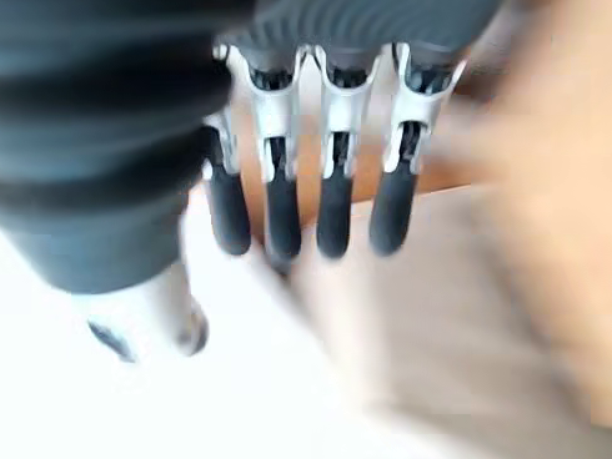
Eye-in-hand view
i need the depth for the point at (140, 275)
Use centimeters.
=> 9.1 cm
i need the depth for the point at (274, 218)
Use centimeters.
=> 15.1 cm
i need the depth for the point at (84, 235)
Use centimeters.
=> 7.3 cm
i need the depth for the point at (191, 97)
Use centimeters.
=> 6.3 cm
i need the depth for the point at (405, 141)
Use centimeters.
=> 13.0 cm
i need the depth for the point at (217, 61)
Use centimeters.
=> 6.7 cm
